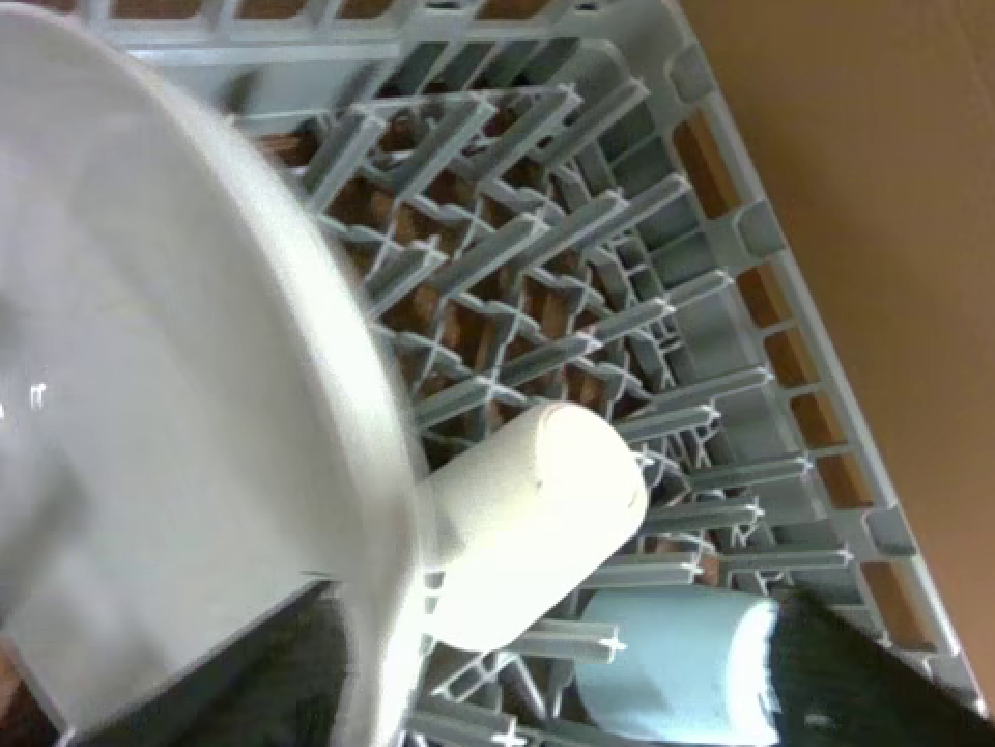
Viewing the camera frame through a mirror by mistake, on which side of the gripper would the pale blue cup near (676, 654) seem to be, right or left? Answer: left
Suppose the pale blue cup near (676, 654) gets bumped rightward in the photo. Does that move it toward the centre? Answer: no
